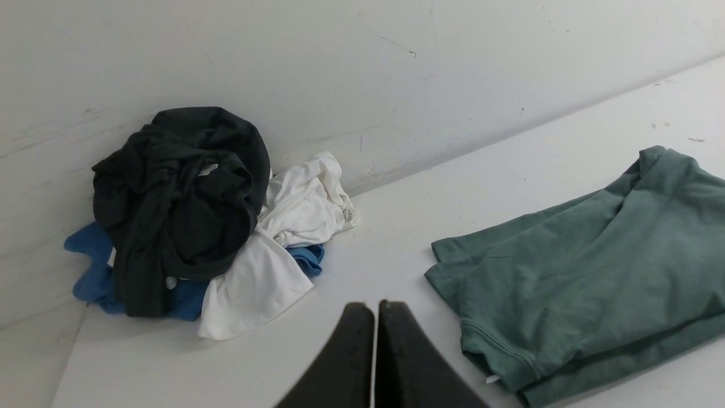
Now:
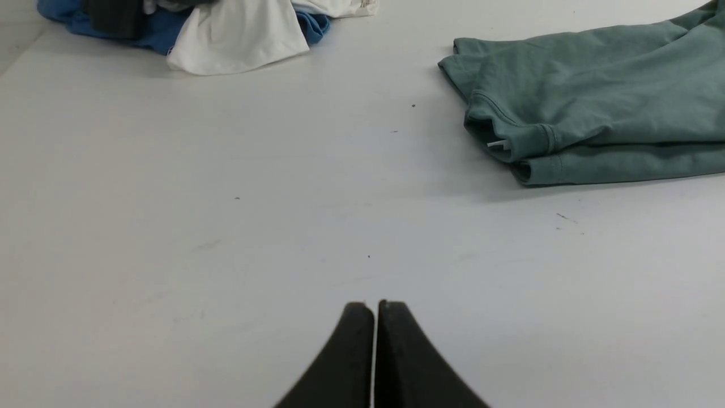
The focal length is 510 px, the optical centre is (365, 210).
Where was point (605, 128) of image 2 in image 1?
[577, 351]
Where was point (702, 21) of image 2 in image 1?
[632, 186]
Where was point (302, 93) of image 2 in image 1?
[318, 338]
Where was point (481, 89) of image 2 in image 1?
[467, 318]
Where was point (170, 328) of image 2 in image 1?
out of view
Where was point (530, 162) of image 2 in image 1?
[525, 394]
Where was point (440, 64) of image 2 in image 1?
[426, 276]
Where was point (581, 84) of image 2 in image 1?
[547, 291]
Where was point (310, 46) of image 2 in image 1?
[313, 281]
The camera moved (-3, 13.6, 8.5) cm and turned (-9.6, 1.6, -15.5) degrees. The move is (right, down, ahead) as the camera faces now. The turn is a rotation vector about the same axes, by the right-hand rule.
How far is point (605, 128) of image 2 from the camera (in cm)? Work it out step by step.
Same point in image 1: (577, 351)
Lens distortion: small
Without the rotation = (577, 351) rotated by (9.6, -1.6, 15.5) degrees = (521, 309)
Disparity in y = 309 − 128 = 181 px
Pixels from centre = 309 − 210 = 99 px
Depth = (focal length × move down − pixels from centre × move ahead) ÷ disparity = (510 × 13.6 − 99 × 8.5) ÷ 181 = (6936 − 841.5) ÷ 181 = 6094.5 ÷ 181 = 33.7 cm
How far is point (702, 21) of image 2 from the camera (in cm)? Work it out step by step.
Same point in image 1: (632, 186)
Lens distortion: small
Without the rotation = (632, 186) rotated by (9.6, -1.6, 15.5) degrees = (625, 172)
Disparity in y = 172 − 21 = 151 px
Pixels from centre = 172 − 210 = -38 px
Depth = (focal length × move down − pixels from centre × move ahead) ÷ disparity = (510 × 13.6 − (-38) × 8.5) ÷ 151 = (6936 − (-323)) ÷ 151 = 7259 ÷ 151 = 48.1 cm
